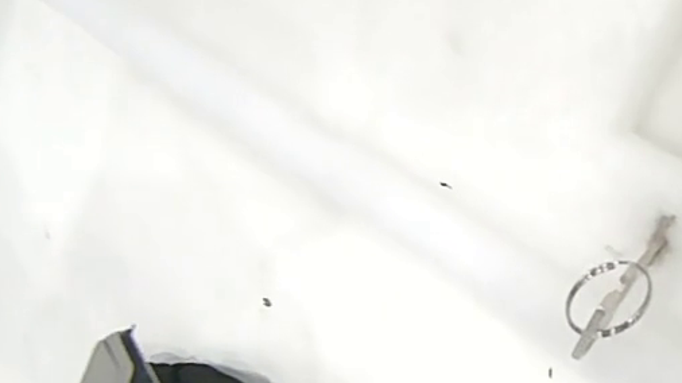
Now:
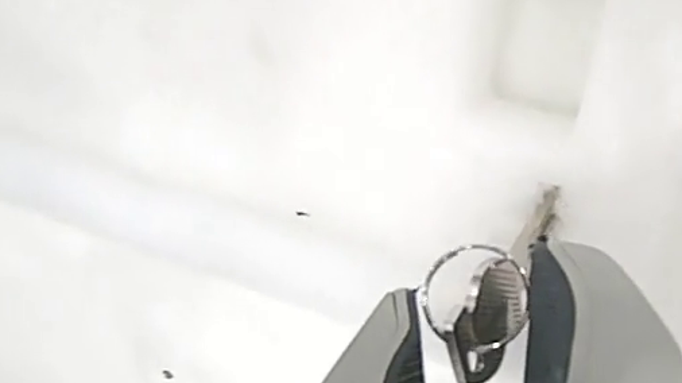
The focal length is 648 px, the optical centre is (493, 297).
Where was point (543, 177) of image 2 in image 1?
[664, 207]
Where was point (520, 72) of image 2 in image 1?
[669, 114]
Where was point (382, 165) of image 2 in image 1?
[528, 162]
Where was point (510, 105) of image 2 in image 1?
[652, 140]
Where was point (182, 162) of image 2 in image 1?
[356, 119]
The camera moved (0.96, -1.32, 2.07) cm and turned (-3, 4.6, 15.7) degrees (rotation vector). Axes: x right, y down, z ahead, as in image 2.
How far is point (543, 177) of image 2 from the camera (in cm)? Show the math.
Match in image 1: (664, 207)
Lens distortion: small
With the camera's turn undone = (664, 207) rotated by (3, -4.6, -15.7) degrees = (577, 138)
Shift in y = 138 - 177 = -39 px
Pixels from centre = 138 - 297 = -159 px
Depth = (focal length * move down - pixels from centre * move ahead) / shift = (648 * (-1.32) - (-159) * 2.07) / (-39) = (-855.36 - (-329.13)) / (-39) = -526.23 / (-39) = 13.5 cm
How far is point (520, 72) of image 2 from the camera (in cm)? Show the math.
Match in image 1: (669, 114)
Lens distortion: small
With the camera's turn undone = (669, 114) rotated by (3, -4.6, -15.7) degrees = (557, 46)
Shift in x = 557 - 520 = 37 px
Pixels from centre = 557 - 493 = 64 px
Depth = (focal length * move right - pixels from centre * move ahead) / shift = (648 * 0.96 - 64 * 2.07) / 37 = (622.08 - 132.48) / 37 = 489.6 / 37 = 13.2 cm
